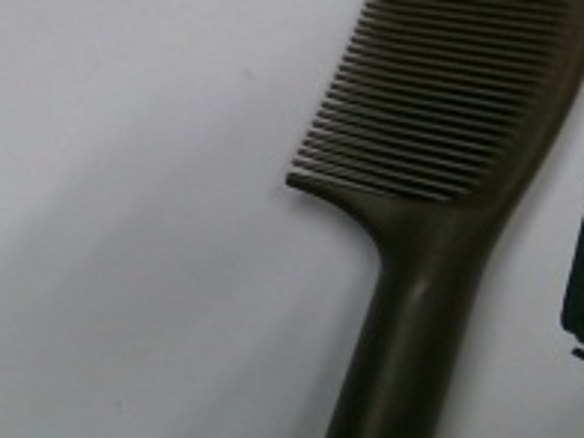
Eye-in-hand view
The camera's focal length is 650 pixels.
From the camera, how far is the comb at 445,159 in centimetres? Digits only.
14.5
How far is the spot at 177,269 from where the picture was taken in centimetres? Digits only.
15.0
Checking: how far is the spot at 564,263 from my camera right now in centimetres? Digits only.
14.1
